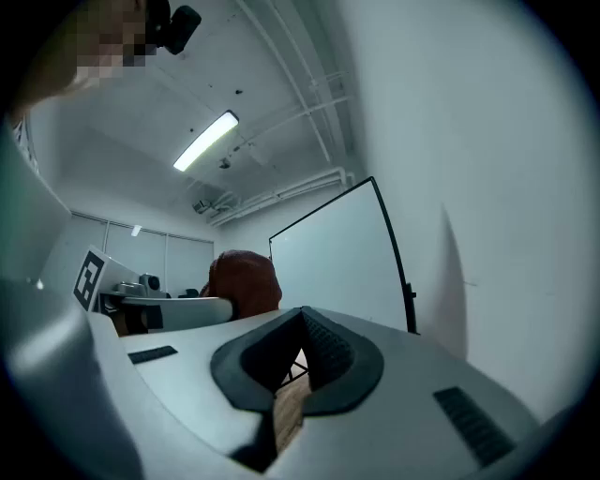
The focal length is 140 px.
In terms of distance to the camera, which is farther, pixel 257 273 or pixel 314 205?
pixel 314 205

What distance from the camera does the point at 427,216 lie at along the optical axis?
0.76 metres

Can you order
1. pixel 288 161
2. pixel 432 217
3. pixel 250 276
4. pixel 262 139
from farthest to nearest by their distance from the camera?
pixel 288 161 > pixel 262 139 > pixel 432 217 > pixel 250 276

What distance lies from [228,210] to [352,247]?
318.7cm

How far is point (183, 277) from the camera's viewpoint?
2.45 meters

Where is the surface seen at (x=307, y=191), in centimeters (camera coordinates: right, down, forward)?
(13.3, -92.7, 265.6)

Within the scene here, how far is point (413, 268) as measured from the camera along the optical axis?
1.21 metres

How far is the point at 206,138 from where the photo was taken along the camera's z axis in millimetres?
1296

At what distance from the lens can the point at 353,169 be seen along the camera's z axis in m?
2.51

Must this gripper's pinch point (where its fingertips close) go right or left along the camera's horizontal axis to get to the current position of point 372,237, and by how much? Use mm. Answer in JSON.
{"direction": "right", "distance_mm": 387}

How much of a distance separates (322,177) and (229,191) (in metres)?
2.12

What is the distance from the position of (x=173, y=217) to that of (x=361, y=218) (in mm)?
3651

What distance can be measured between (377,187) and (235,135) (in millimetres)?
2557

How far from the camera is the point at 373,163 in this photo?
1.64m

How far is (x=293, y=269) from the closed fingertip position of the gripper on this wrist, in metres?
1.14

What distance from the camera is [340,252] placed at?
864 mm

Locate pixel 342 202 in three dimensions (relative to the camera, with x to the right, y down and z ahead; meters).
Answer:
(0.261, -0.230, 0.855)

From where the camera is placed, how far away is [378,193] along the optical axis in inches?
26.71

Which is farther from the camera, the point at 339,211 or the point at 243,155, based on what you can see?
the point at 243,155

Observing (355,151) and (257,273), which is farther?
(355,151)

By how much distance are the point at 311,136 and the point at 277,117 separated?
729mm

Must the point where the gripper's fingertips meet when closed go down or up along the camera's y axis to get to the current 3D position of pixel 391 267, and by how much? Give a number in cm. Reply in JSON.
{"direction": "down", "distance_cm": 8.5}

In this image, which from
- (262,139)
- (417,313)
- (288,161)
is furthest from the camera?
(288,161)

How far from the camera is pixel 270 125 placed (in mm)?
1992

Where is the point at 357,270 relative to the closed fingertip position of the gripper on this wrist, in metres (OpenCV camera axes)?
(0.331, 0.124, 0.663)

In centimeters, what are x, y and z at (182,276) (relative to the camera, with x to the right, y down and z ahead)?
(-251.0, 77.2, 243.7)

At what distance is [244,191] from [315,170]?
1.80m
